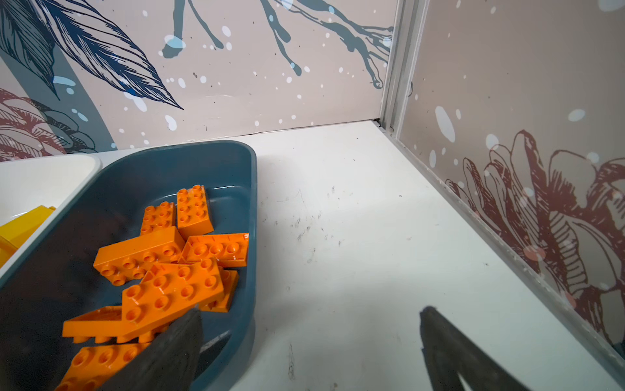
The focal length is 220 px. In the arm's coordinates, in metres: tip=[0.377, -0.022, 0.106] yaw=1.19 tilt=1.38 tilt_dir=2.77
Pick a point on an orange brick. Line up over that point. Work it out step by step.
Orange brick: pixel (122, 258)
Spot straight below the gripper: (314, 385)
Gap right in the image ≈ -0.168 m
Gap up in the image ≈ 0.073 m
Image right, in the arm's axes = (cos(yaw), sin(yaw)) = (cos(1.19), sin(1.19)) = (0.372, 0.928)
Image up, in the arm's axes = (-sin(yaw), cos(yaw)) = (-0.928, 0.372)
Move = gap right × image right + gap up × image up = -0.168 × (0.372, 0.928) + 0.073 × (-0.928, 0.372) = (-0.130, -0.129) m
Target = tip + move = (0.377, -0.022) + (-0.130, -0.129) = (0.247, -0.151) m
Distance to move = √((-0.130)² + (-0.129)²) = 0.183 m
Already lined up (within 0.02 m)? 0.183 ≥ 0.02, so no
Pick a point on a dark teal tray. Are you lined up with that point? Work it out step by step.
Dark teal tray: pixel (53, 287)
Spot straight below the gripper: (314, 385)
Gap right in the image ≈ -0.197 m
Gap up in the image ≈ 0.044 m
Image right, in the arm's axes = (cos(yaw), sin(yaw)) = (cos(1.19), sin(1.19)) = (0.372, 0.928)
Image up, in the arm's axes = (-sin(yaw), cos(yaw)) = (-0.928, 0.372)
Move = gap right × image right + gap up × image up = -0.197 × (0.372, 0.928) + 0.044 × (-0.928, 0.372) = (-0.114, -0.166) m
Target = tip + move = (0.377, -0.022) + (-0.114, -0.166) = (0.263, -0.188) m
Distance to move = √((-0.114)² + (-0.166)²) = 0.201 m
Lined up (within 0.02 m)? 0.201 ≥ 0.02, so no
